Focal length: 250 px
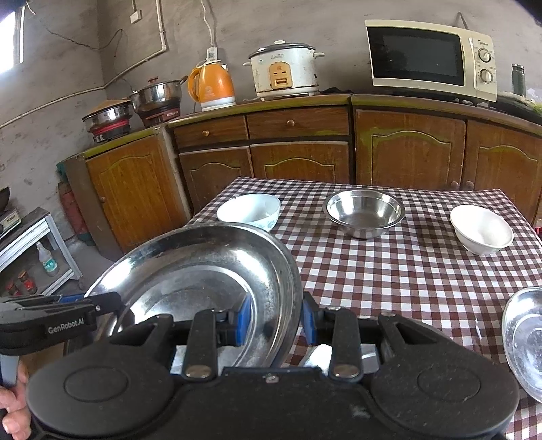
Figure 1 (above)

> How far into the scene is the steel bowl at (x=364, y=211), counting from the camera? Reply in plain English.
The depth at the steel bowl at (x=364, y=211) is 52.0 cm.
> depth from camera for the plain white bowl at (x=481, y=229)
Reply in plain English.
The plain white bowl at (x=481, y=229) lies at roughly 39.9 cm from the camera.
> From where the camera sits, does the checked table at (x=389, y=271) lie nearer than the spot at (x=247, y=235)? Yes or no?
No
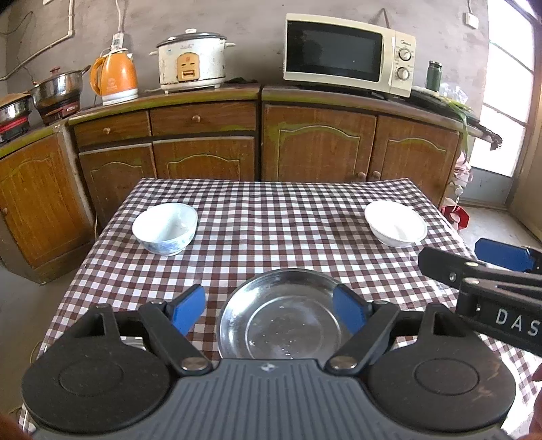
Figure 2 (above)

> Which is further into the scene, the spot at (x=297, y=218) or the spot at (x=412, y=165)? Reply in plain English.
Given the spot at (x=297, y=218) and the spot at (x=412, y=165), the farther one from the lens is the spot at (x=412, y=165).
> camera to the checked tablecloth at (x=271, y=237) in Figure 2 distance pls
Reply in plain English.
The range from the camera to the checked tablecloth at (x=271, y=237) in Figure 2 is 52.0 cm.
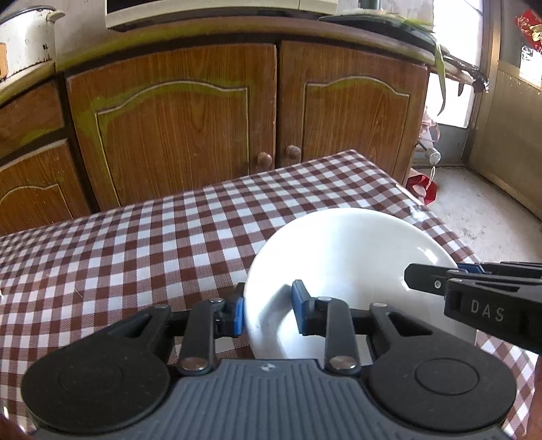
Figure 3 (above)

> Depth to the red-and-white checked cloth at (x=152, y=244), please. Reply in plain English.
From where the picture was taken, the red-and-white checked cloth at (x=152, y=244) is about 25.3 cm away.
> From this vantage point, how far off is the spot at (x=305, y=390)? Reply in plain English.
Measured from the camera, the spot at (x=305, y=390) is 5.1 cm away.
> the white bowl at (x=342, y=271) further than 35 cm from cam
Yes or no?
No
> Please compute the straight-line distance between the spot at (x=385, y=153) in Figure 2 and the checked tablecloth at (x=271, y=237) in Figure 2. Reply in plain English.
A straight line from the spot at (x=385, y=153) in Figure 2 to the checked tablecloth at (x=271, y=237) in Figure 2 would be 55.4 cm long.
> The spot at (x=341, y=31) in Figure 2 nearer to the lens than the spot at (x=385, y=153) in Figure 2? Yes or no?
Yes
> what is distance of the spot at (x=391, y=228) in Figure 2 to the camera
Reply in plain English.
The distance from the camera to the spot at (x=391, y=228) in Figure 2 is 54.5 cm.
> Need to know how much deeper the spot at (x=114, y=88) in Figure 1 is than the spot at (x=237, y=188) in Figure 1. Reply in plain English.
From the viewpoint, the spot at (x=114, y=88) in Figure 1 is farther than the spot at (x=237, y=188) in Figure 1 by approximately 76.1 cm.
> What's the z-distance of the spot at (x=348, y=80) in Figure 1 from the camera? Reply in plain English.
By my estimate, the spot at (x=348, y=80) in Figure 1 is 101.4 cm from the camera.
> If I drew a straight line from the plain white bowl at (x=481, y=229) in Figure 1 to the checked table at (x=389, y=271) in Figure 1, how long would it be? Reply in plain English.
Between the plain white bowl at (x=481, y=229) in Figure 1 and the checked table at (x=389, y=271) in Figure 1, the distance is 26.0 cm.
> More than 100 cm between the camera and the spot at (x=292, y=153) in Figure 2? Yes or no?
No
